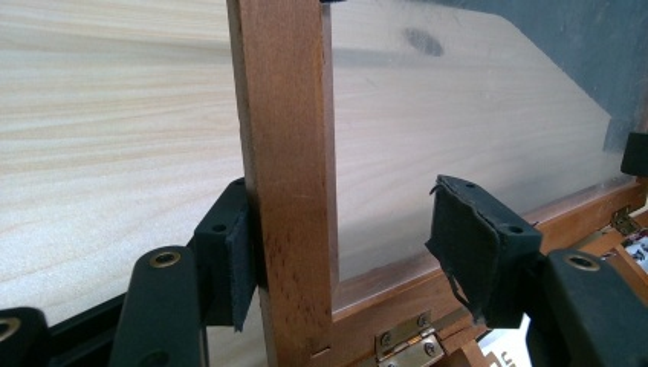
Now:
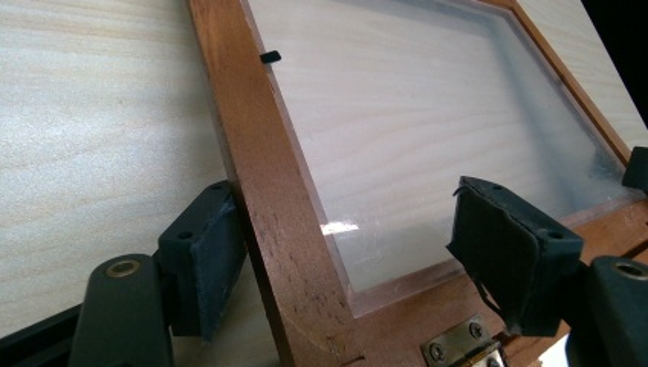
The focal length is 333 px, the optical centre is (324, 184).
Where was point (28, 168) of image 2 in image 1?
[78, 260]
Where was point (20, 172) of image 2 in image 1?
[73, 263]
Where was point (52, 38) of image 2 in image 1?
[90, 169]
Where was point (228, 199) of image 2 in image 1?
on the gripper
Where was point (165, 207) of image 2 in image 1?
hidden
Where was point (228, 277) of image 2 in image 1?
on the gripper
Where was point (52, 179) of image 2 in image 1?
[94, 265]
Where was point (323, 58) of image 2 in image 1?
hidden
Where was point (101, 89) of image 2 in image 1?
[123, 196]
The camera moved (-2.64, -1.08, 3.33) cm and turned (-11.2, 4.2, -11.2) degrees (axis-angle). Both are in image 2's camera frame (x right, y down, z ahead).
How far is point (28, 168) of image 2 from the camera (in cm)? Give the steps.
Same point in image 1: (78, 260)
Lens distortion: small
Without the rotation = (78, 260) rotated by (11.2, -4.2, 11.2) degrees = (37, 143)
Shift in y = 143 - 168 = -25 px
Pixels from centre = 143 - 184 = -41 px
Depth = (focal length * move down - pixels from centre * move ahead) / shift = (333 * (-1.08) - (-41) * 3.33) / (-25) = (-359.64 - (-136.53)) / (-25) = -223.11 / (-25) = 8.9 cm
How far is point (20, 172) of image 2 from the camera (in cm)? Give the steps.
Same point in image 1: (73, 263)
Lens distortion: small
Without the rotation = (73, 263) rotated by (11.2, -4.2, 11.2) degrees = (31, 145)
Shift in y = 145 - 172 = -27 px
Pixels from centre = 145 - 184 = -39 px
Depth = (focal length * move down - pixels from centre * move ahead) / shift = (333 * (-1.08) - (-39) * 3.33) / (-27) = (-359.64 - (-129.87)) / (-27) = -229.77 / (-27) = 8.5 cm
